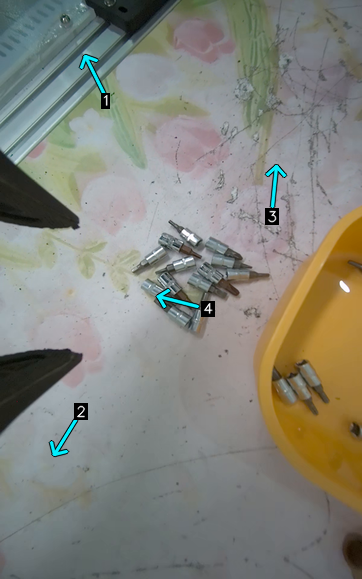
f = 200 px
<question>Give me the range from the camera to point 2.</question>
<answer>17 centimeters</answer>
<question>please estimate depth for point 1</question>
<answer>23 centimeters</answer>
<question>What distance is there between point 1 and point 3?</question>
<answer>24 centimeters</answer>
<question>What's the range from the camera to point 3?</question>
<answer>19 centimeters</answer>
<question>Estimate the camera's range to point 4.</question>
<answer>17 centimeters</answer>
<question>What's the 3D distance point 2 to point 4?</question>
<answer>15 centimeters</answer>
